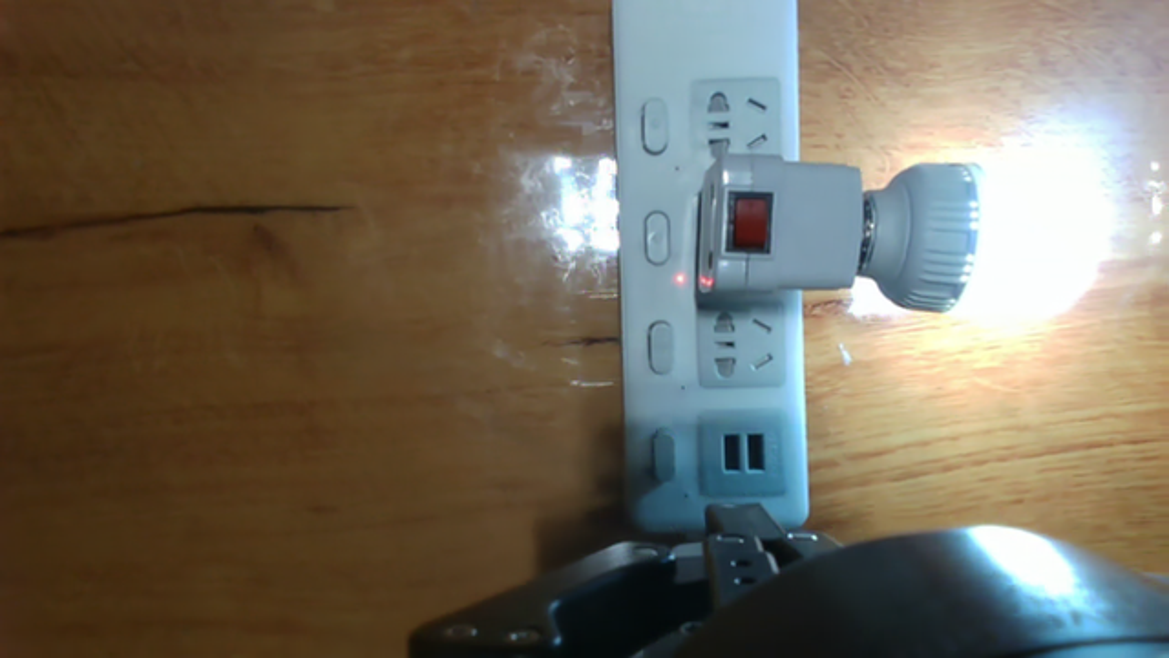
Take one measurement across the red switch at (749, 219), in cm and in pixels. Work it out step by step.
True size ≈ 1.6 cm
Edge pixels: (749, 198), (749, 249)
Size in pixels = 249 − 198 = 51 px
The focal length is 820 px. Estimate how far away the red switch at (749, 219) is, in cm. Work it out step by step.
Depth = focal length × true size ÷ size in pixels = 820 × 1.6 ÷ 51 = 25.7 cm
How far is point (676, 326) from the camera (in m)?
0.318
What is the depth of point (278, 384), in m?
0.353
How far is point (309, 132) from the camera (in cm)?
35.0
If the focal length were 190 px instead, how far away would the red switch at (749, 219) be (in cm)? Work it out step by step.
Depth = focal length × true size ÷ size in pixels = 190 × 1.6 ÷ 51 = 6.0 cm
